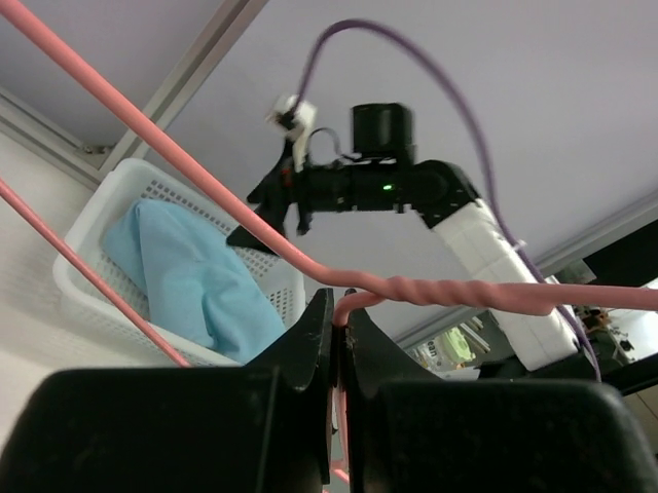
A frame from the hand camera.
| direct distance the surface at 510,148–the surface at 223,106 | 453 millimetres |
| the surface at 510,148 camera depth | 641 millimetres |
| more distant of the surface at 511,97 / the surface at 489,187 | The surface at 489,187 |
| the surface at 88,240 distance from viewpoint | 500 millimetres |
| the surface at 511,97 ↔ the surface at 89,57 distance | 619 millimetres |
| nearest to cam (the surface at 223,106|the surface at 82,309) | The surface at 82,309 |
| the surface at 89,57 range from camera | 576 millimetres |
